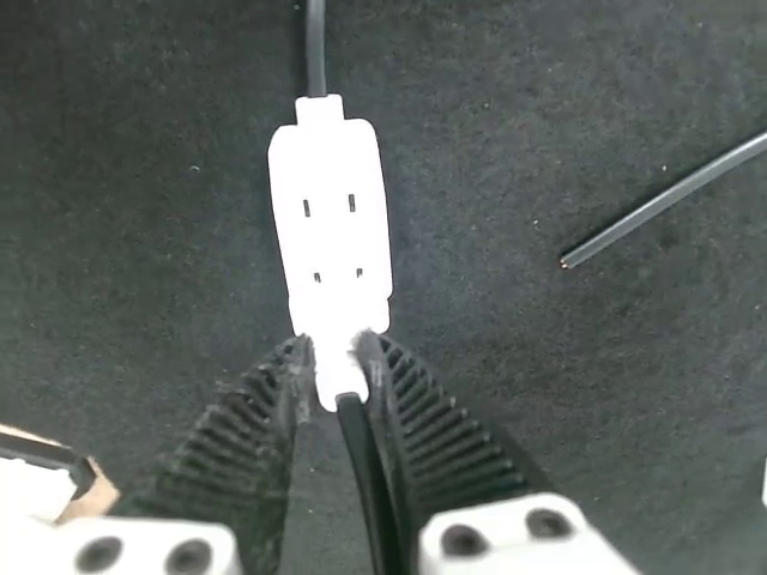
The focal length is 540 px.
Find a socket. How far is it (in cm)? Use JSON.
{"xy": [330, 216], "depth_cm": 14.2}
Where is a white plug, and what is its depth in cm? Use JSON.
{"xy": [342, 381], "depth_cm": 13.0}
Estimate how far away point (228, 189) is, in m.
0.157
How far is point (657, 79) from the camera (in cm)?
14.6
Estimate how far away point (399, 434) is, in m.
0.098
